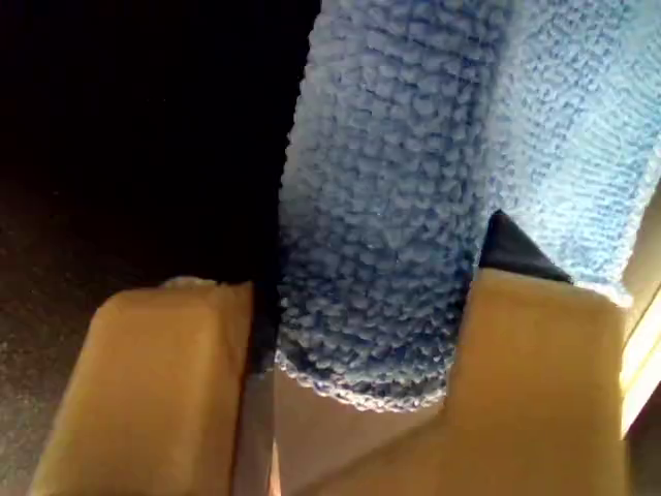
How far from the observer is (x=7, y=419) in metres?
0.135

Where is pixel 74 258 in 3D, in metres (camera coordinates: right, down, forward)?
(-0.063, -0.002, 0.126)

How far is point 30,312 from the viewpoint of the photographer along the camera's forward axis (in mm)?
126

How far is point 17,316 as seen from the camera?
12.5 cm

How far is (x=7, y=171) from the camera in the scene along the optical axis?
0.112 metres

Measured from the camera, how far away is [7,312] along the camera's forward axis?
12.4 cm

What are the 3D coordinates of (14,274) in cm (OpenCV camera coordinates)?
(-7.4, 0.1, 12.1)

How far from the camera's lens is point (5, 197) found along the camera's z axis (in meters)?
0.113

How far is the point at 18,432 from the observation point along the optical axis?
0.453ft

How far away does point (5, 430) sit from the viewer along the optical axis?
13.6 cm

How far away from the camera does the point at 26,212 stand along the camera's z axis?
4.59 inches
